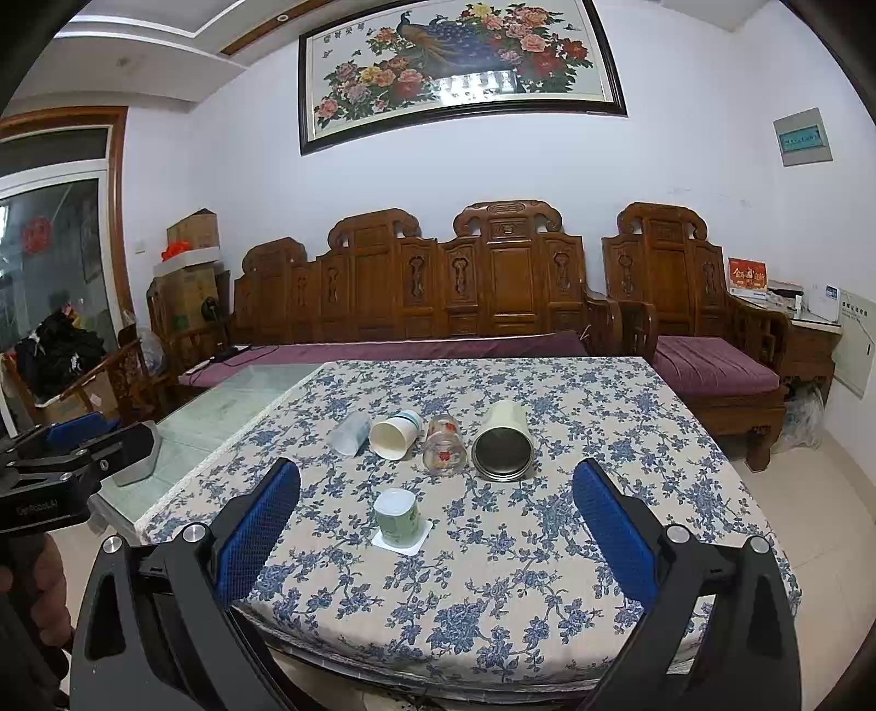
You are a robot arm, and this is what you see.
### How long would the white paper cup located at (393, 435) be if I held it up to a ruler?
97 millimetres

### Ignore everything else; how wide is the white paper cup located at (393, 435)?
65 millimetres

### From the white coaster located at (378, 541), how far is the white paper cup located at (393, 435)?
195 millimetres

